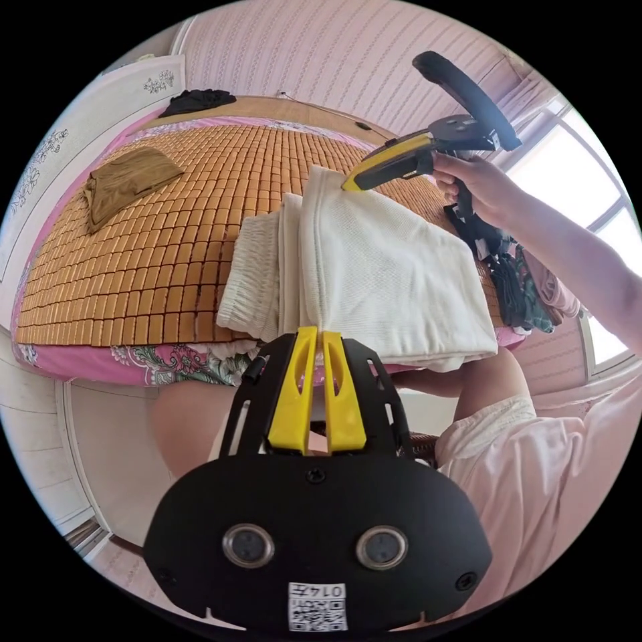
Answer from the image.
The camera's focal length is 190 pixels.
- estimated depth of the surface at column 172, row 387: 22.1 cm
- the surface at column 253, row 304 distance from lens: 21.5 cm
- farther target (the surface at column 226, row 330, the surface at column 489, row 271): The surface at column 489, row 271
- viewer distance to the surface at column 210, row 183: 32.8 cm
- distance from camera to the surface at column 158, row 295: 22.7 cm
